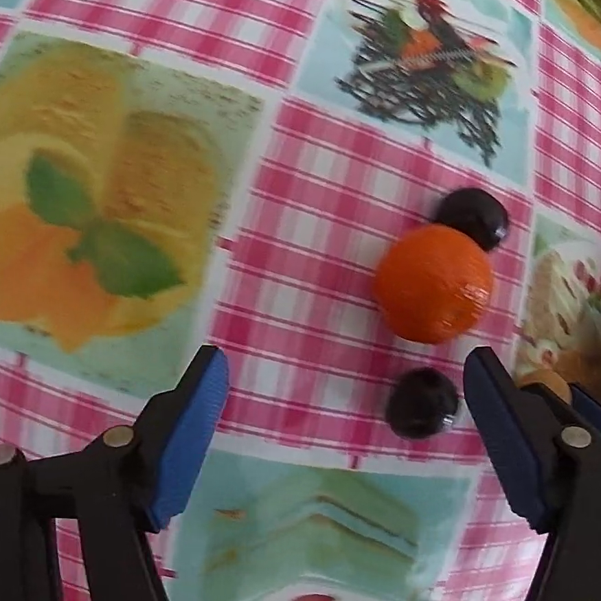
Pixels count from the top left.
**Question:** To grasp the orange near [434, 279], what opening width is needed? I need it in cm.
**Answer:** I'd say 4 centimetres.

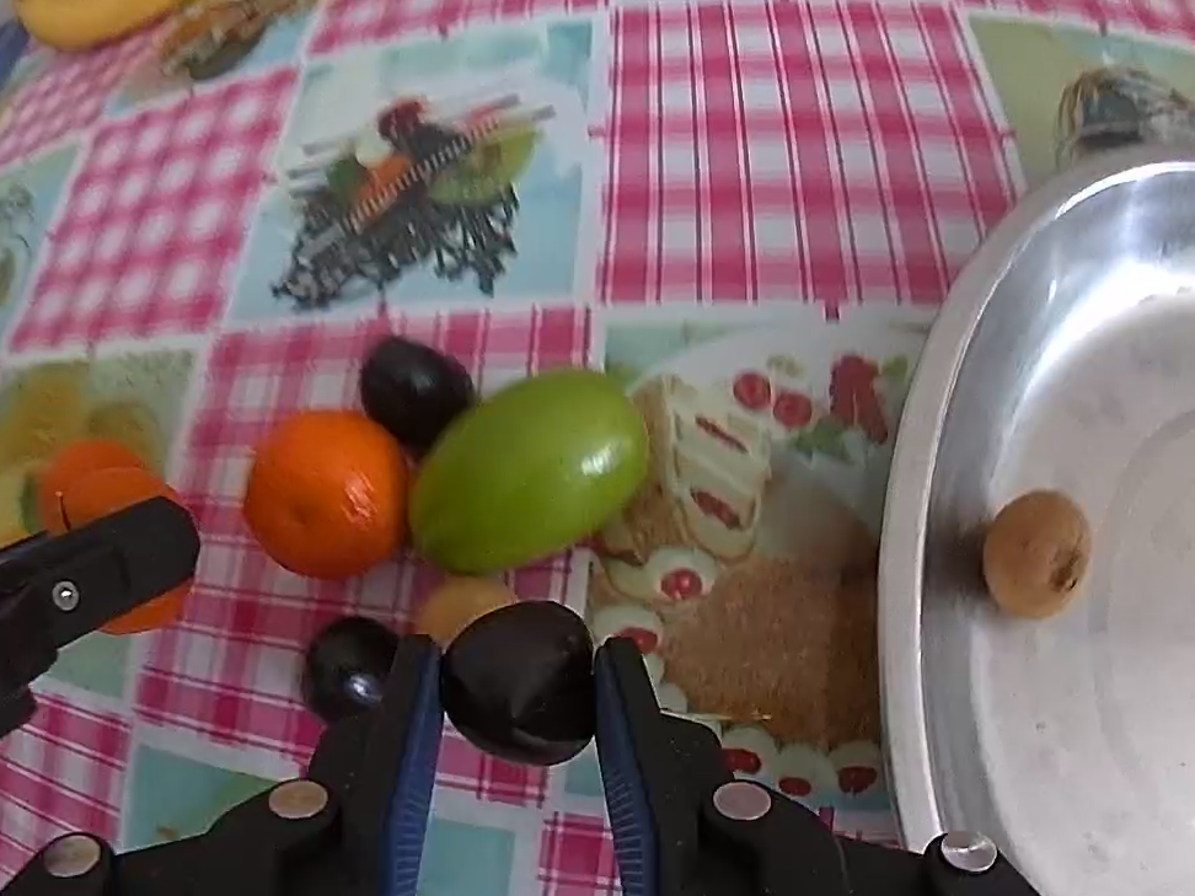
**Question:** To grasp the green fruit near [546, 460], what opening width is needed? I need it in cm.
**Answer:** I'd say 3 centimetres.

